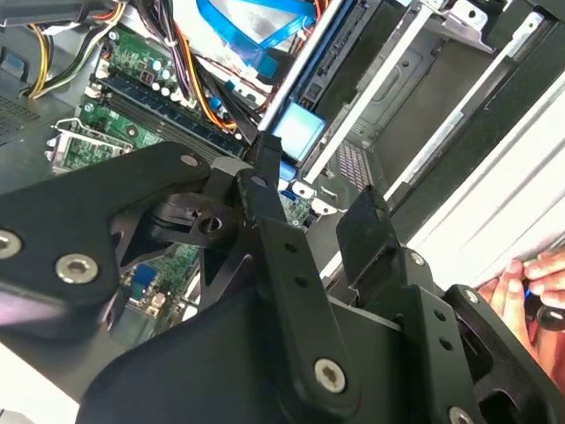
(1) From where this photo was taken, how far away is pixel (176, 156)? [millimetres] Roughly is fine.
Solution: 108
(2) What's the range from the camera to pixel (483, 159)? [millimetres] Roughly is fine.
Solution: 196
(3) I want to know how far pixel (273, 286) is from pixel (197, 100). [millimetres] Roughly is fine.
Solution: 283
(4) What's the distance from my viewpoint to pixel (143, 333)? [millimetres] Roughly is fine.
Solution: 414
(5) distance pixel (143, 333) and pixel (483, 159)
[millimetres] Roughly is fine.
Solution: 361
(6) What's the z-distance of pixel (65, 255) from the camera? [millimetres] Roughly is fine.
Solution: 67
